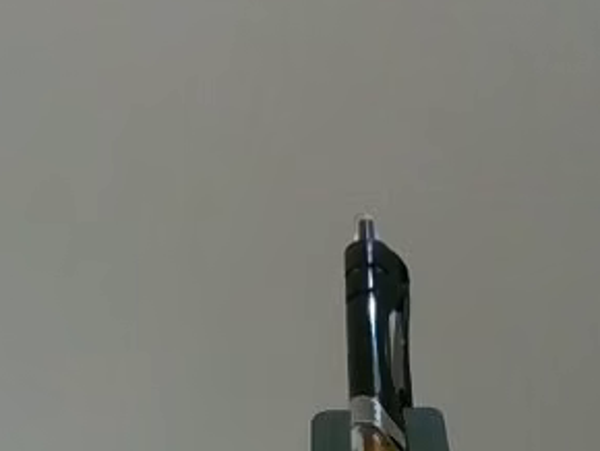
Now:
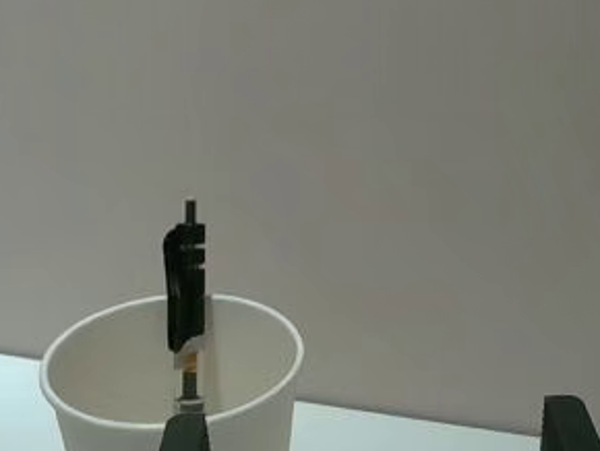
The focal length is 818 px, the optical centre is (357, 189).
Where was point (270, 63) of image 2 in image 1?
[523, 340]
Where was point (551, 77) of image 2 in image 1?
out of view
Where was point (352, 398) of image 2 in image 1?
out of view
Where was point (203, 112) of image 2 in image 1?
hidden
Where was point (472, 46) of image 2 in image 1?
out of view
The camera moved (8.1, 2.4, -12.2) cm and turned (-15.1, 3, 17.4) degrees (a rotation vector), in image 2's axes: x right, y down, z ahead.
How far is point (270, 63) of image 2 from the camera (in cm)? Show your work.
Same point in image 1: (523, 340)
Lens distortion: small
Corrected for the turn = (523, 340) rotated by (15.1, -3, -17.4) degrees = (483, 76)
Shift in x = 483 - 270 = 213 px
Pixels from centre = 483 - 357 = 126 px
Depth = (focal length * move right - pixels from centre * move ahead) / shift = (818 * 8.1 - 126 * (-12.2)) / 213 = (6625.8 - (-1537.2)) / 213 = 8163 / 213 = 38.3 cm
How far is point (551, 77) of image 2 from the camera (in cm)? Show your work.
Same point in image 1: out of view, so can't triangulate
Depth: about 35.1 cm
